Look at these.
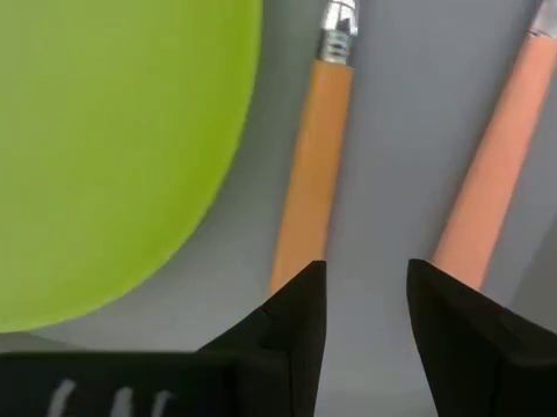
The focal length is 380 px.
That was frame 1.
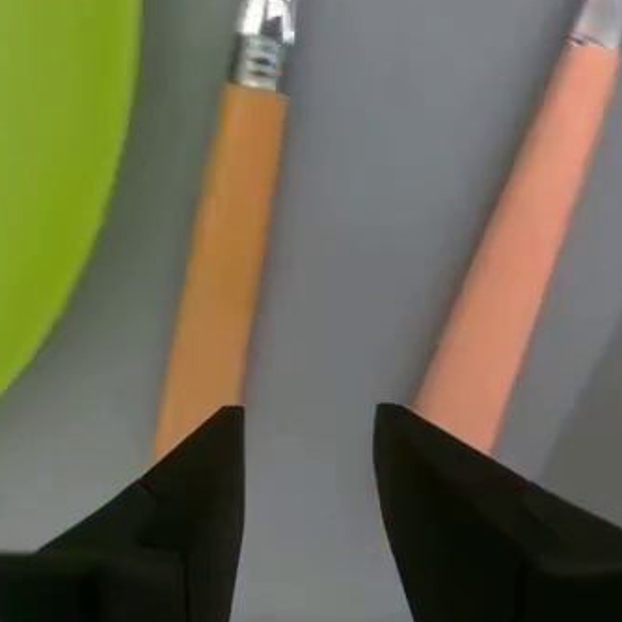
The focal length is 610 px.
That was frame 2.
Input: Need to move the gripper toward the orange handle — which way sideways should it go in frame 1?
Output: right
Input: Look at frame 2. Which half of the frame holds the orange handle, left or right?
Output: right
